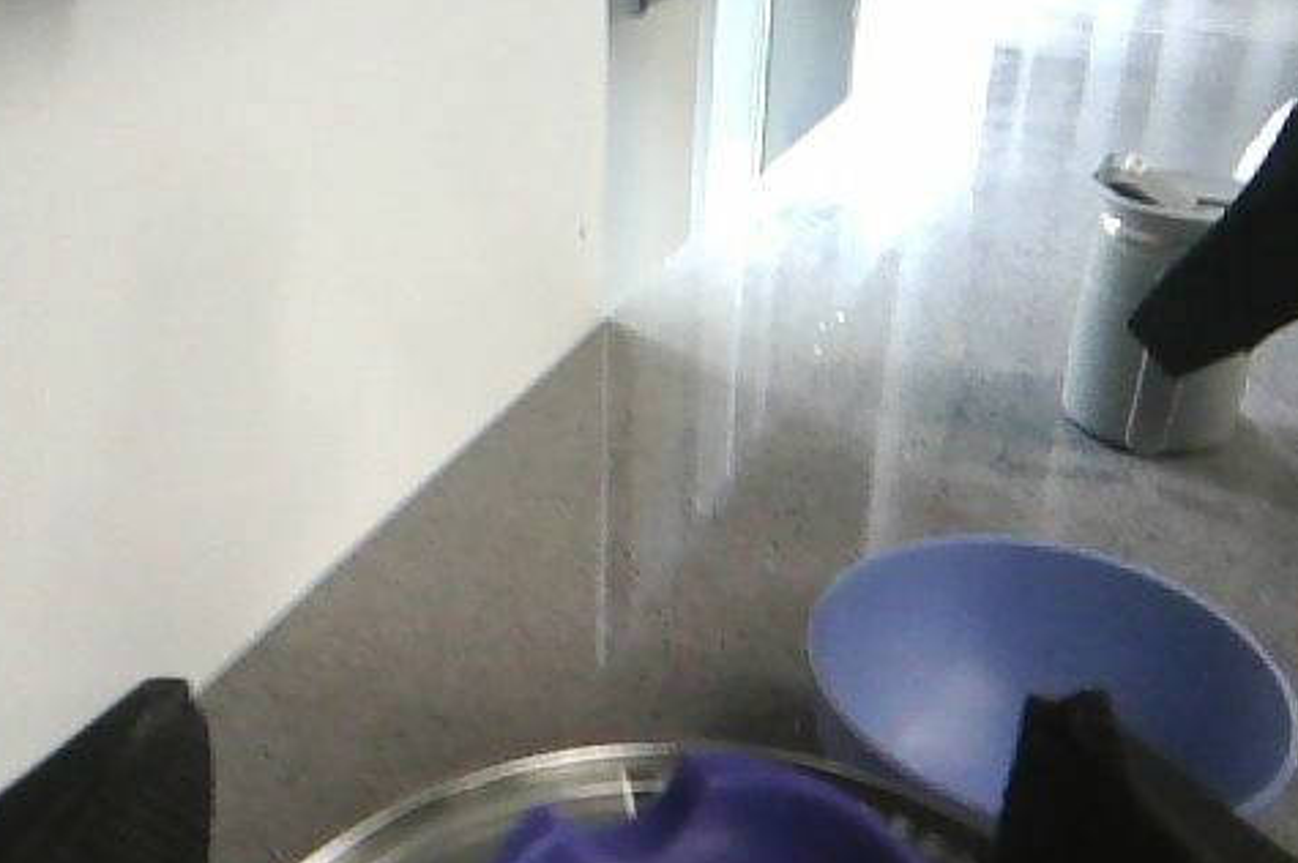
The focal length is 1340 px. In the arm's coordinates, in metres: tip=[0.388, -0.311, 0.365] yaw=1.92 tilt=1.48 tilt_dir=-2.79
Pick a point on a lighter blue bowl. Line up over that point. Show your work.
Lighter blue bowl: pixel (935, 632)
Going straight down, the gripper lands: below the picture
Error right in the picture ≈ 0.112 m
Error up in the picture ≈ 0.304 m
Picture right, in the arm's axes = (cos(yaw), sin(yaw)) = (cos(1.92), sin(1.92)) = (-0.342, 0.940)
Picture up, in the arm's axes = (-sin(yaw), cos(yaw)) = (-0.940, -0.342)
Move = error right × picture right + error up × picture up = 0.112 × (-0.342, 0.940) + 0.304 × (-0.940, -0.342) = (-0.324, 0.001) m
New position = tip + move = (0.388, -0.311) + (-0.324, 0.001) = (0.064, -0.310) m
Distance to move = √((-0.324)² + 0.001²) = 0.324 m
Lined up before moving (within 0.02 m)? 0.324 ≥ 0.02, so no
